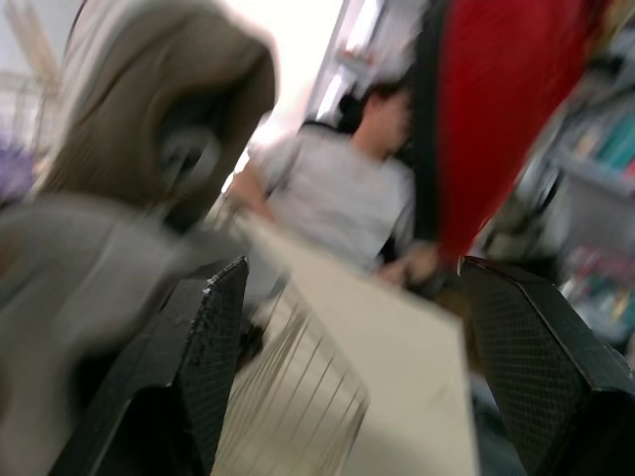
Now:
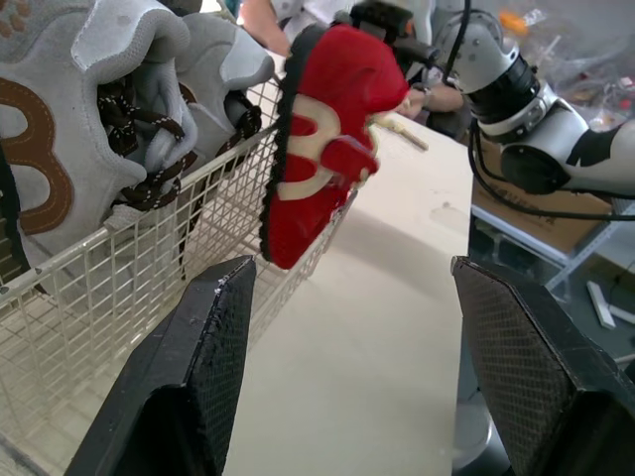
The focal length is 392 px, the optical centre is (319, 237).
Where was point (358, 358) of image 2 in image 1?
out of view
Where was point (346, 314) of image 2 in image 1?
out of view
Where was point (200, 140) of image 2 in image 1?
hidden
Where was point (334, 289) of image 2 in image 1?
out of view
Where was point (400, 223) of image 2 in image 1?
[397, 413]
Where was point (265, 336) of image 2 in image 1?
out of view
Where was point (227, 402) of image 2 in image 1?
on the gripper
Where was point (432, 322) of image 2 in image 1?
out of view
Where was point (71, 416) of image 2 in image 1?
out of view
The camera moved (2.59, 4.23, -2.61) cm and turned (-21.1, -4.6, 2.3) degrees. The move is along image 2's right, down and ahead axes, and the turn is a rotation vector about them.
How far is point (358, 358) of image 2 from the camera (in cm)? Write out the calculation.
Match in image 1: out of view, so can't triangulate
Estimated depth ≈ 32.7 cm
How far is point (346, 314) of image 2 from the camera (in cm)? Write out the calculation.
Match in image 1: out of view, so can't triangulate
Estimated depth ≈ 35.6 cm
